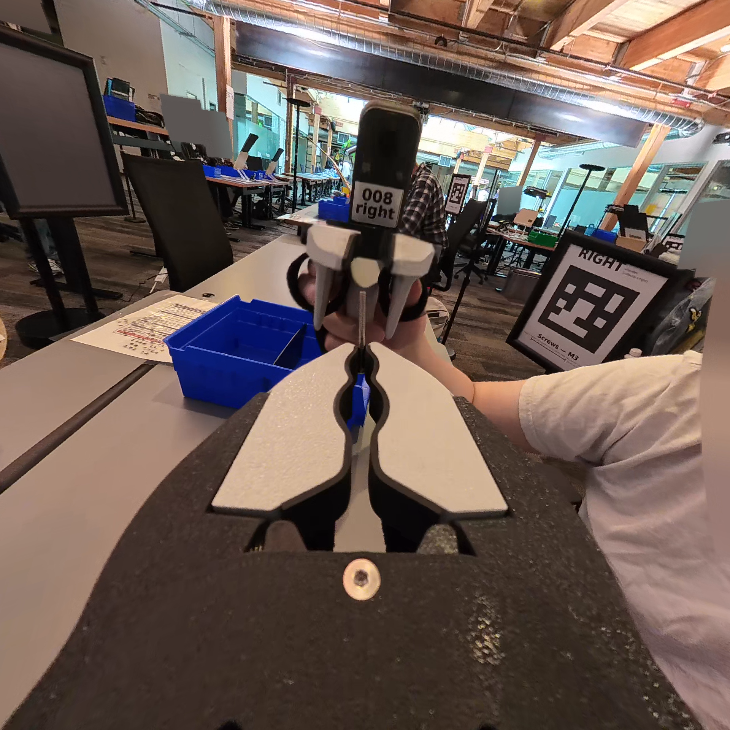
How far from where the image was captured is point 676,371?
30.8cm

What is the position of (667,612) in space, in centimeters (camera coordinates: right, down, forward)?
(27.0, 22.1, 27.4)

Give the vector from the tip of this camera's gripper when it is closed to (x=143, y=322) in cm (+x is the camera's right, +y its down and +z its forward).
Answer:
(-45.9, -8.0, 49.1)

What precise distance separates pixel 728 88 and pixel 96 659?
24.787 feet

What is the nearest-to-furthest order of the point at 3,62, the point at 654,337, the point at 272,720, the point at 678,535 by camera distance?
the point at 272,720 < the point at 678,535 < the point at 3,62 < the point at 654,337

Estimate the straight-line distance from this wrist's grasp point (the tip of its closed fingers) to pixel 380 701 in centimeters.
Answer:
11.7

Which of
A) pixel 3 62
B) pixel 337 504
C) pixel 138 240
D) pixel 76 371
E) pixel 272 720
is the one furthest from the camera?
pixel 138 240

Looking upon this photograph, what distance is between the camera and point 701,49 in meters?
4.11

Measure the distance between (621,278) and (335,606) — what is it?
2.704 feet

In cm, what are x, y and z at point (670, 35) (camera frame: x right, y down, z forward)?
(376.3, -406.7, 377.7)

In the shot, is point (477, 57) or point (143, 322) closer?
point (143, 322)

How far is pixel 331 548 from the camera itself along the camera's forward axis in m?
0.32

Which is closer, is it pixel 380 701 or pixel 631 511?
pixel 380 701

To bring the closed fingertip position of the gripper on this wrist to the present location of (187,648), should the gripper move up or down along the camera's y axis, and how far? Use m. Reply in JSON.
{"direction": "down", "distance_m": 0.047}

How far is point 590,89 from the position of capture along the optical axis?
4558 millimetres

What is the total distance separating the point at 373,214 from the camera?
9.95 inches

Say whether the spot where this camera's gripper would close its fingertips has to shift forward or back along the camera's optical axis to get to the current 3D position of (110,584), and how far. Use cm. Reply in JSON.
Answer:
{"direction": "back", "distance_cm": 9.3}

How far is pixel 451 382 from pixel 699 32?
19.823ft

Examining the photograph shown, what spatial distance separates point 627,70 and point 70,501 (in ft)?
22.69

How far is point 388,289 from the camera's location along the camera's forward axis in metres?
0.18

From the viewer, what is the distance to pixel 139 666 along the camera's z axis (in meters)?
0.04

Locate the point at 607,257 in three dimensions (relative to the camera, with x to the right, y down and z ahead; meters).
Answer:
(0.512, -0.226, 0.646)

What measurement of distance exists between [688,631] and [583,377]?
235 mm

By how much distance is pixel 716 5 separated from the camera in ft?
10.88

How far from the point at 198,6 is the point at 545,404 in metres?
6.83

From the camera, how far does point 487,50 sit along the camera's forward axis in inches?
171.01
